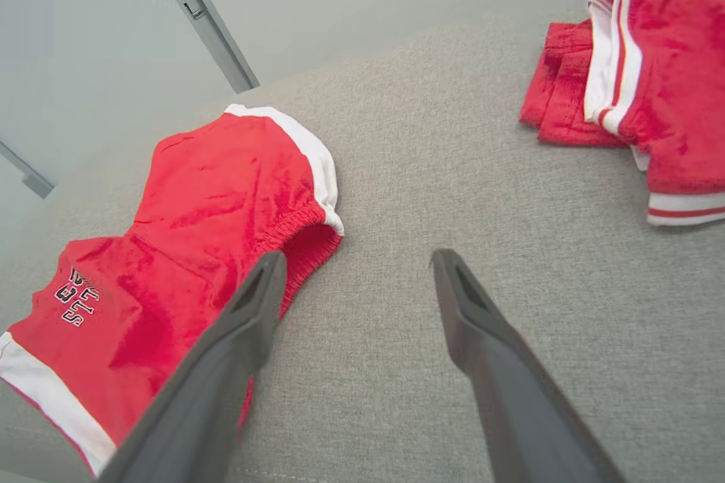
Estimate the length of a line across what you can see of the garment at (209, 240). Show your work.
Physical size ≈ 29.3 cm
Edge pixels: (49, 419), (308, 131)
Size in the image = √((308 − 49)² + (419 − 131)²) = 387 px
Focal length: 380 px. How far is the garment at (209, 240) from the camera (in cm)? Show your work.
Depth = focal length × physical size ÷ size in the image = 380 × 29.3 ÷ 387 = 28.8 cm
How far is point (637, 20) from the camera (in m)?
0.232
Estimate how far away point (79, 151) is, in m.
1.118
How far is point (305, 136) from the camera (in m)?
0.290
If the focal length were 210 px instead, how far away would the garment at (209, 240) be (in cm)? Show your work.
Depth = focal length × physical size ÷ size in the image = 210 × 29.3 ÷ 387 = 15.9 cm
